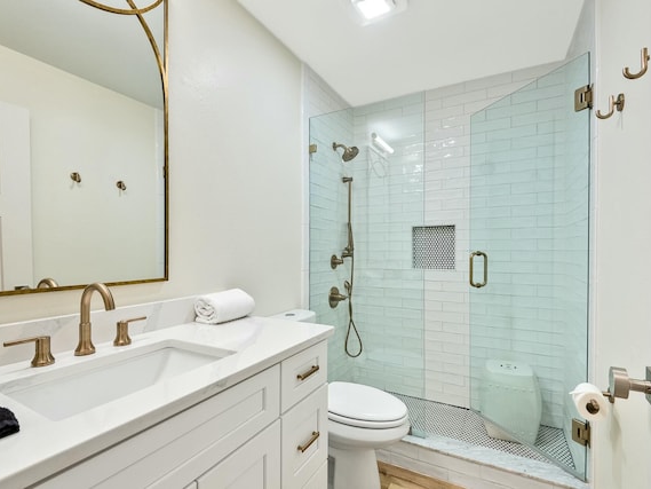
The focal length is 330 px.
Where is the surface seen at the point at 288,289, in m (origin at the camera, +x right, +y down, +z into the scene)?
(-0.24, 0.29, 2.13)

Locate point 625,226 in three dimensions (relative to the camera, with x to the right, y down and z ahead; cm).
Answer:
(89, -5, 103)

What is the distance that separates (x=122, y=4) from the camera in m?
1.21

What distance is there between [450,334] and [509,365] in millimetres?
439

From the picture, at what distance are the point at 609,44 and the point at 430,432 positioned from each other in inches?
84.6

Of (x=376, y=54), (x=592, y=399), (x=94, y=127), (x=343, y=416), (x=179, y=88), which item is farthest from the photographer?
(x=376, y=54)

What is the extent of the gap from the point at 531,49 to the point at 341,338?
2.27 metres

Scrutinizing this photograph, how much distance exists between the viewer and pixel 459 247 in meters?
2.58

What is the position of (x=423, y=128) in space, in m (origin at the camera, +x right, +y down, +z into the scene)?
(0.71, -0.84, 2.46)

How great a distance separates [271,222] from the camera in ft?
6.52

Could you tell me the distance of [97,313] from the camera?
1.08 meters

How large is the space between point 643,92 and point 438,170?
181 centimetres

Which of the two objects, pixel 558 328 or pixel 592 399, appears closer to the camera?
pixel 592 399

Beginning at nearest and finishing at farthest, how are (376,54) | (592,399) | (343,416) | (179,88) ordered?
1. (592,399)
2. (179,88)
3. (343,416)
4. (376,54)

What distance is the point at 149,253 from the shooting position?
1287mm

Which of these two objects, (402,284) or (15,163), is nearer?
(15,163)

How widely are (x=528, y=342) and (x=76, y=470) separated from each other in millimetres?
2538

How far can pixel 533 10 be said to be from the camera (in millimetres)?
1813

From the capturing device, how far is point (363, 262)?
2461 millimetres

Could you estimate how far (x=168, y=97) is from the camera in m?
1.35

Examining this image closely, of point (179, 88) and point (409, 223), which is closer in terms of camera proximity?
point (179, 88)

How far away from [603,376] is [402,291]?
1119 mm

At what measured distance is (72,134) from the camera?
1.05 metres
